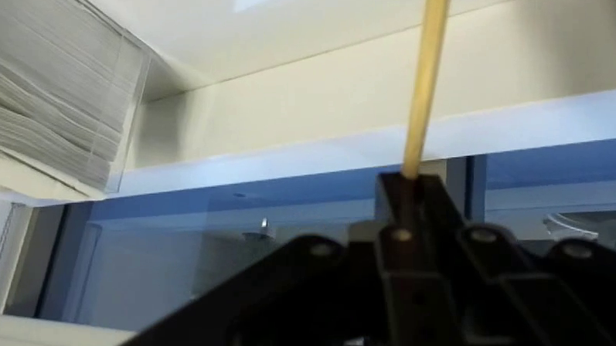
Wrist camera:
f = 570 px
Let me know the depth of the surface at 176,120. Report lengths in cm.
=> 76 centimeters
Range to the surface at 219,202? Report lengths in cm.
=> 105 centimeters
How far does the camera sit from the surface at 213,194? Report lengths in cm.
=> 102 centimeters
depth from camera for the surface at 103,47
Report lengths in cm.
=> 60 centimeters
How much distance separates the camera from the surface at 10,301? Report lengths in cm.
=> 111 centimeters
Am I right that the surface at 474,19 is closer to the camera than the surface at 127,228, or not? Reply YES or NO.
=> YES
